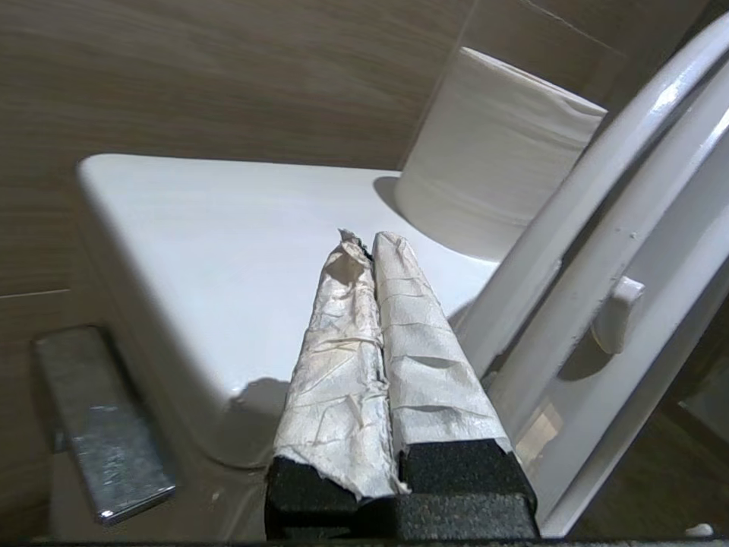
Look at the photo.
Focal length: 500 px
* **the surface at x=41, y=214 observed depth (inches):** 12.7
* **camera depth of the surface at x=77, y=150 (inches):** 12.2
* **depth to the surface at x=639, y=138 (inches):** 5.9
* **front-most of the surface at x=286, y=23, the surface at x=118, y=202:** surface at x=118, y=202
